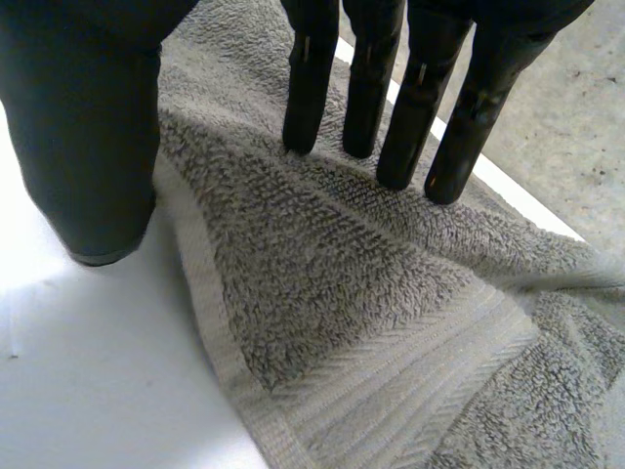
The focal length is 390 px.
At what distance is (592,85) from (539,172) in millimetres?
124

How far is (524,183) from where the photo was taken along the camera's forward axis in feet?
1.849

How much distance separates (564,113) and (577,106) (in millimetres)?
16

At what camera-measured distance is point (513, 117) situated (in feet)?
1.838

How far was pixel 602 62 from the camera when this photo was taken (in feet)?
1.608

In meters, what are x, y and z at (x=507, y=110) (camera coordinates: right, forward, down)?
(0.292, 0.562, -0.177)

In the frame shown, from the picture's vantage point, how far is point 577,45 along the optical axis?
1.647 feet

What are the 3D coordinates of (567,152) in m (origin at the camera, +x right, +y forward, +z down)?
(0.357, 0.526, -0.108)

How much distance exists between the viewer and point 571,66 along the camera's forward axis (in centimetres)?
50.9

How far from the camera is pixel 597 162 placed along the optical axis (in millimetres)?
509

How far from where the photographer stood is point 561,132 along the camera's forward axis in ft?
1.731

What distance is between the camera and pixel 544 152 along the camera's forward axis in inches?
21.38

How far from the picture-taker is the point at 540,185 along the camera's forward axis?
21.75 inches

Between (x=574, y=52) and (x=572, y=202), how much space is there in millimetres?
200

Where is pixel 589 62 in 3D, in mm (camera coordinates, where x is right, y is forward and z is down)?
(366, 498, -221)
